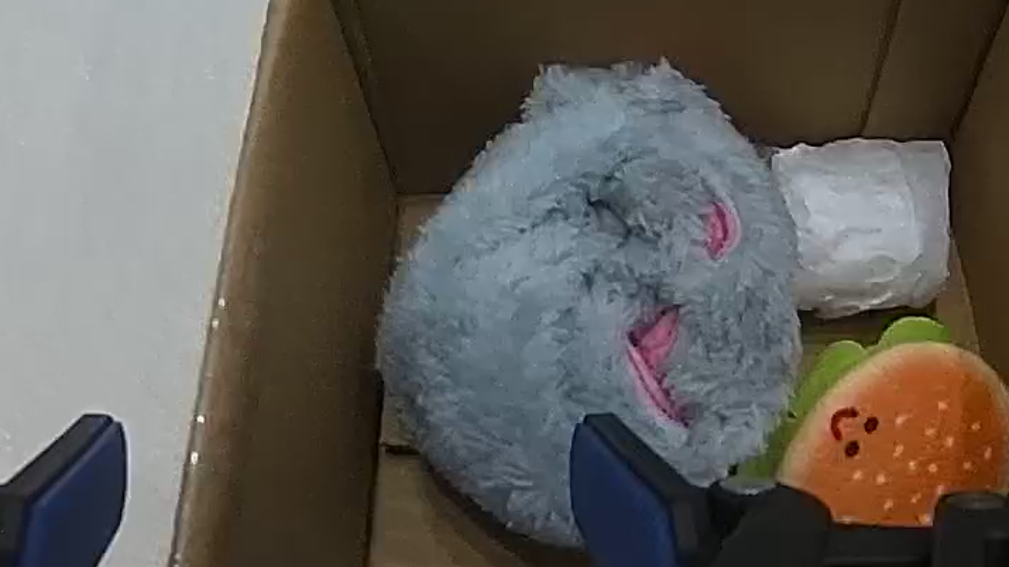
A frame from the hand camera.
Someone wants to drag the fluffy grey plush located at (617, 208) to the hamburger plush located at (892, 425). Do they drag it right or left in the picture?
right
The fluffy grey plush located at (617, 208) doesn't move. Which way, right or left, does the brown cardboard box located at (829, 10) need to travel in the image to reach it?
left
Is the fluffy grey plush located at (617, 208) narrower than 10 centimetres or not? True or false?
True.
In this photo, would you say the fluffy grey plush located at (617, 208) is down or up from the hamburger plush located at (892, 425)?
up
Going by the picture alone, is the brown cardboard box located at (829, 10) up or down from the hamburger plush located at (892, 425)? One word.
up
